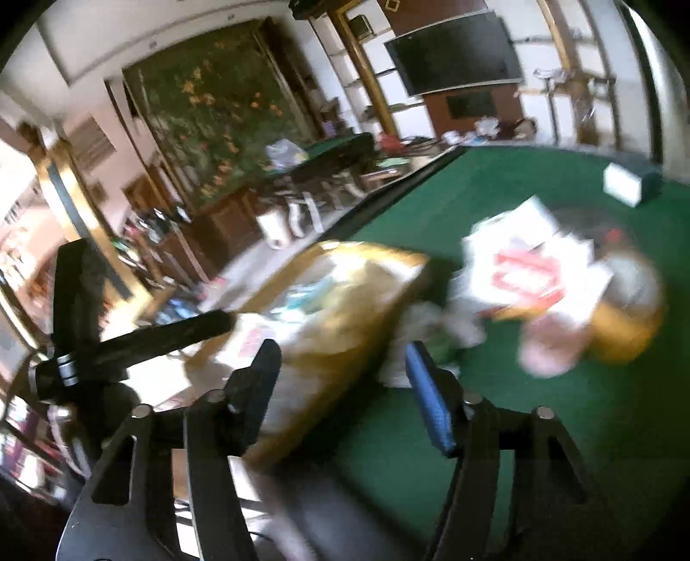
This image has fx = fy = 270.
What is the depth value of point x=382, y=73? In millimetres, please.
Approximately 2450mm.
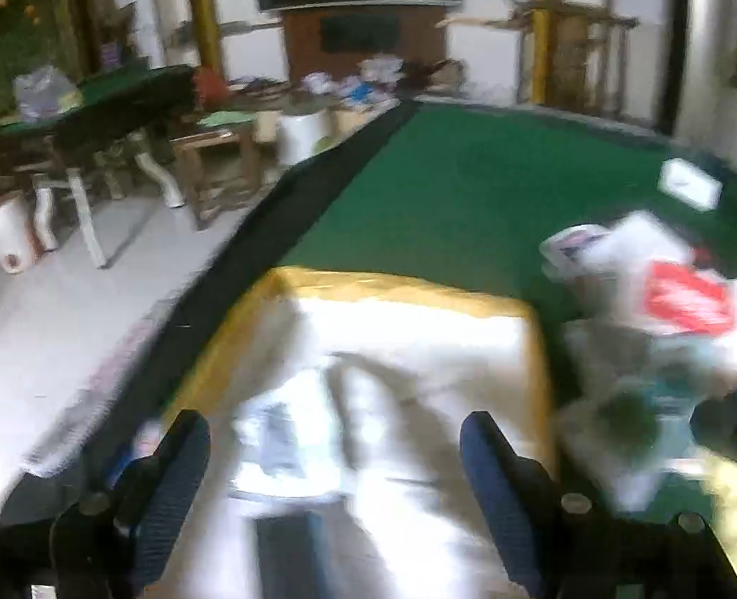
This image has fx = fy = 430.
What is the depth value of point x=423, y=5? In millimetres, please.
Approximately 2212mm.
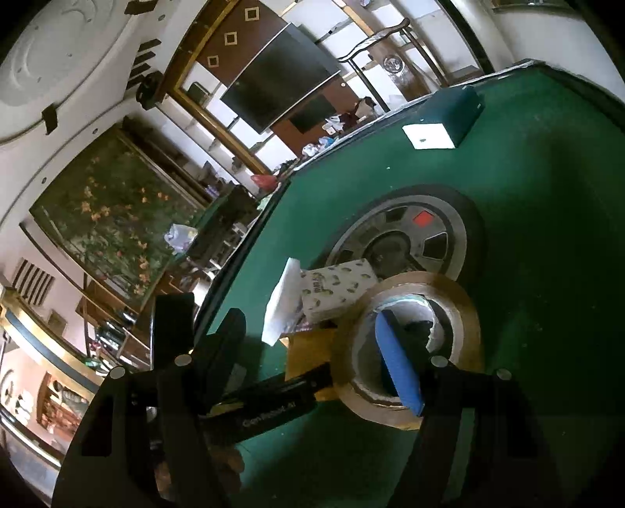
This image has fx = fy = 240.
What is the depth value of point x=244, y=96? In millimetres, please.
Approximately 2332mm.
